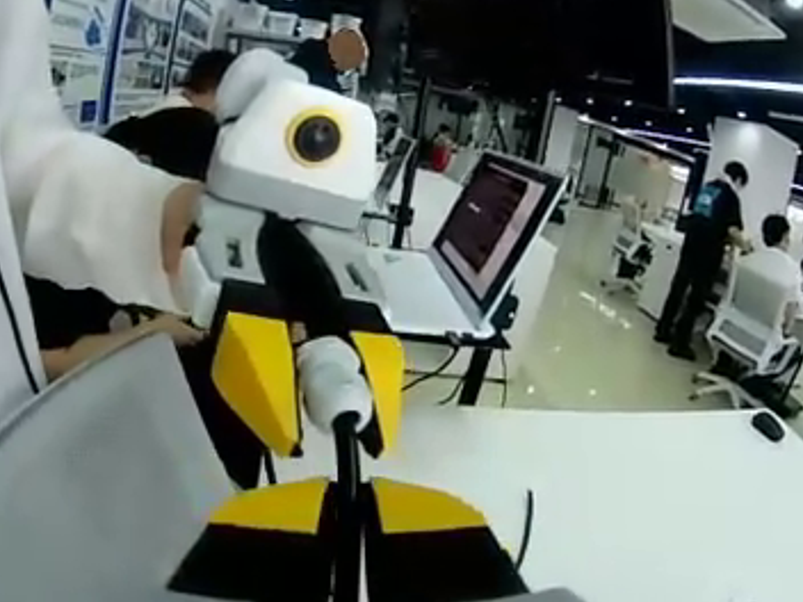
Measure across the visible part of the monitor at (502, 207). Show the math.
True size ≈ 22.8 cm
Endpoints: (459, 286), (528, 162)
Size in the image = √((528 - 459)² + (286 - 162)²) = 142 px
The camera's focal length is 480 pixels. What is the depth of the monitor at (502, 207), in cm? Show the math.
Depth = focal length × true size / size in the image = 480 × 22.8 / 142 = 77.1 cm
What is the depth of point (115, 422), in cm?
30.5
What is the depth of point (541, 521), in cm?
50.6
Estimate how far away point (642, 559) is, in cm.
43.7
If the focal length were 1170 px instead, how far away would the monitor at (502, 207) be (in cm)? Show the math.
Depth = focal length × true size / size in the image = 1170 × 22.8 / 142 = 187.9 cm
